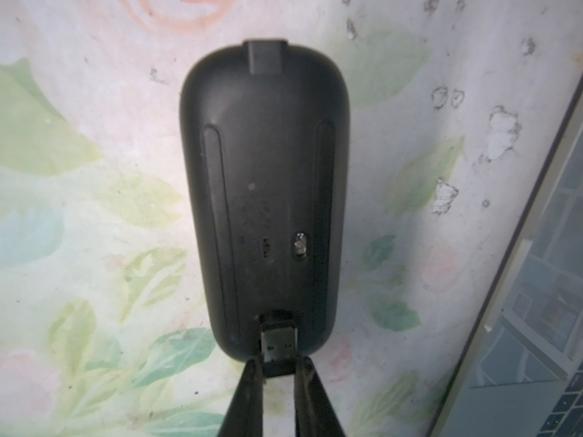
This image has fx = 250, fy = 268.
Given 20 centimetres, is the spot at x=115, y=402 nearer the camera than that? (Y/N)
Y

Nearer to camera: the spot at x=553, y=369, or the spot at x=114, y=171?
the spot at x=114, y=171

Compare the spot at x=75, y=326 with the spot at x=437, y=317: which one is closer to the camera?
the spot at x=75, y=326

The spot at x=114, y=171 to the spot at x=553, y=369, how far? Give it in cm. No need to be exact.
around 29 centimetres

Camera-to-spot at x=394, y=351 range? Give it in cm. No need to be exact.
around 15 centimetres

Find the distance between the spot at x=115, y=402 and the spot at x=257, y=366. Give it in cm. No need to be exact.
around 10 centimetres

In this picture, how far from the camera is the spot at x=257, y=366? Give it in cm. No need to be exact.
around 8 centimetres

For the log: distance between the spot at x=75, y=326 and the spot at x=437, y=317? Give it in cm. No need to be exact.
around 19 centimetres

